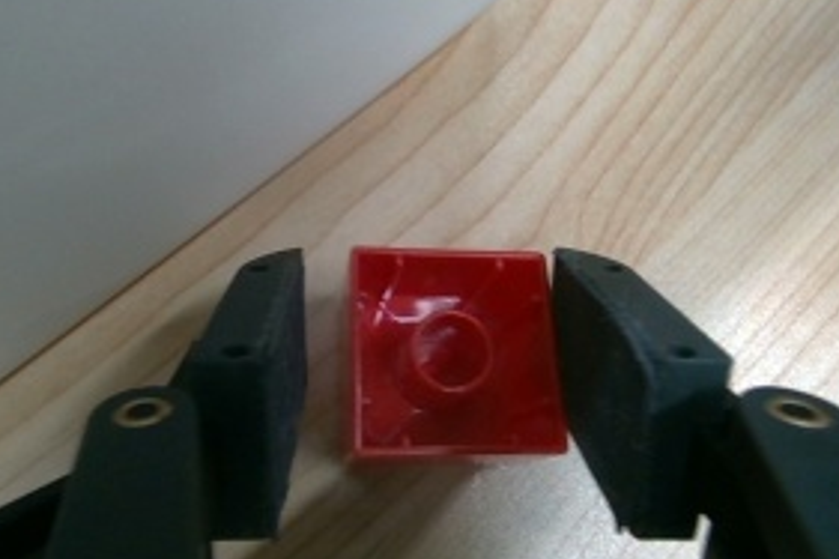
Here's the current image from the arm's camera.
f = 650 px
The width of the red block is 2.9 cm.
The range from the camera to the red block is 8.8 cm.
